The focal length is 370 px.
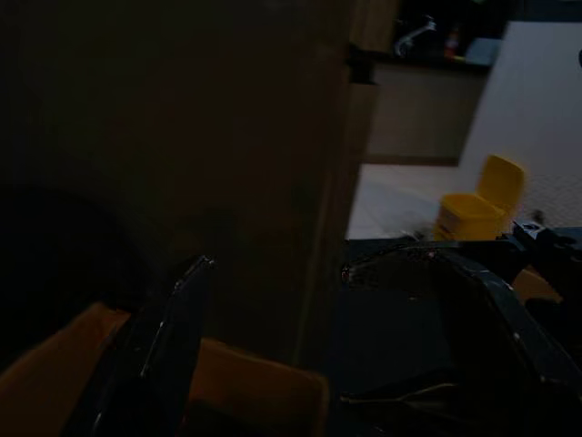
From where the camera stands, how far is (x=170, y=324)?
0.248 ft

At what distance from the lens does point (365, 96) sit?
0.520 meters

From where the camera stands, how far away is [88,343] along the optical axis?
41.9cm

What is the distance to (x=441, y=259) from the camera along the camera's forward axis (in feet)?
0.343

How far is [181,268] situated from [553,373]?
0.080 m

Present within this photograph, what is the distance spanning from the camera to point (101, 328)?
432 millimetres

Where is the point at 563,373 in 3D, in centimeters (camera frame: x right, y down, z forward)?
(4.8, 2.9, 6.5)

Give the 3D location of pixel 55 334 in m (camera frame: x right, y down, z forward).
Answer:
(-0.251, 0.126, 0.380)

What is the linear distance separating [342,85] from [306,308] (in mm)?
397

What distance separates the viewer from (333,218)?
60.2 cm

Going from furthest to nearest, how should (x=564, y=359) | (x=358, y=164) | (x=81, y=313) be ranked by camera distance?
(x=358, y=164)
(x=81, y=313)
(x=564, y=359)

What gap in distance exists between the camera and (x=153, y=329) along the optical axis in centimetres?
7.3

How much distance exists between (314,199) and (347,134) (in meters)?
0.111

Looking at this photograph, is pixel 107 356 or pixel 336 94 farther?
pixel 336 94

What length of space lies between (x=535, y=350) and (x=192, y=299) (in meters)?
0.073

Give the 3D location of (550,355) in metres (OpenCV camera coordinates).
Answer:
(0.047, 0.026, 0.068)

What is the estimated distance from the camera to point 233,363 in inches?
16.80

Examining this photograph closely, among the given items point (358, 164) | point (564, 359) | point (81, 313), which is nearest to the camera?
point (564, 359)

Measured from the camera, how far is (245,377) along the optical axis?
0.428m

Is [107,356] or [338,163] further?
[338,163]

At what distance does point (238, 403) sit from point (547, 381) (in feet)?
1.456

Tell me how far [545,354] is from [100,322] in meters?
0.466

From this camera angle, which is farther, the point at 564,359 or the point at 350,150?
the point at 350,150
